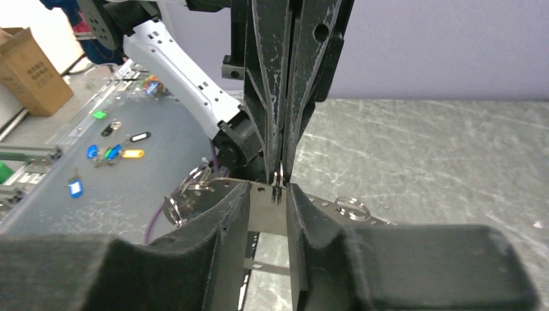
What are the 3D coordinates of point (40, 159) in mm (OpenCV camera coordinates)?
(-545, 13, 633)

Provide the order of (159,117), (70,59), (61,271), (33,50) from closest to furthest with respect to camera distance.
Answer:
(61,271), (159,117), (33,50), (70,59)

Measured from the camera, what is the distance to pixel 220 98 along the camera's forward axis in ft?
1.448

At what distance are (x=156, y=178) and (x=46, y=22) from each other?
2650 millimetres

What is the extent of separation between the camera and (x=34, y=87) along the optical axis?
2032 millimetres

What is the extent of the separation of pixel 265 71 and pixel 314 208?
78mm

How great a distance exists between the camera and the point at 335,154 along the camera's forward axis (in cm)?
57.4

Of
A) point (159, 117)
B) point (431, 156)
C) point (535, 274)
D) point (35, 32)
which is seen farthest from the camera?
point (35, 32)

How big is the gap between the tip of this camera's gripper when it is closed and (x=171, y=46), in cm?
37.6

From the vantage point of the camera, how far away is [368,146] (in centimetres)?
58.1

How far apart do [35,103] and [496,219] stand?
279.3 centimetres

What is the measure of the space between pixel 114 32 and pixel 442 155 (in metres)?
0.601

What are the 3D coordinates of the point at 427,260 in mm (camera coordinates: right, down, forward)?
(17, 12, 31)

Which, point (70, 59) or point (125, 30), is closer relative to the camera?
point (125, 30)

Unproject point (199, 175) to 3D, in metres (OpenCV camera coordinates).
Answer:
(-0.159, 0.042, 0.559)

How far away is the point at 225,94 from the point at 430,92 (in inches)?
20.19

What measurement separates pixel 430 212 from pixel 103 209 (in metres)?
0.590

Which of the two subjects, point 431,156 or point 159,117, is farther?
point 159,117

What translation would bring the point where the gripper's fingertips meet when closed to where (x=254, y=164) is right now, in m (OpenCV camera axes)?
(-0.038, 0.000, 0.345)

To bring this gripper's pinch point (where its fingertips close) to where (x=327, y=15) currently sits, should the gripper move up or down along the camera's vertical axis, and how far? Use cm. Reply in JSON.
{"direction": "up", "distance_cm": 8.9}

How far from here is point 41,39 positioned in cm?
226.2

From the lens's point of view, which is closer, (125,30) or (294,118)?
(294,118)

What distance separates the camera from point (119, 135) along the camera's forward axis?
2.244ft

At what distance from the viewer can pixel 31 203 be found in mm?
562

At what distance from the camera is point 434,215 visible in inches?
18.08

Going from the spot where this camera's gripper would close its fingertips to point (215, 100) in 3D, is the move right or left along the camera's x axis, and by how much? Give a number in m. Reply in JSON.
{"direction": "left", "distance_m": 0.094}

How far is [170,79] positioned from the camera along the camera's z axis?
43.3 cm
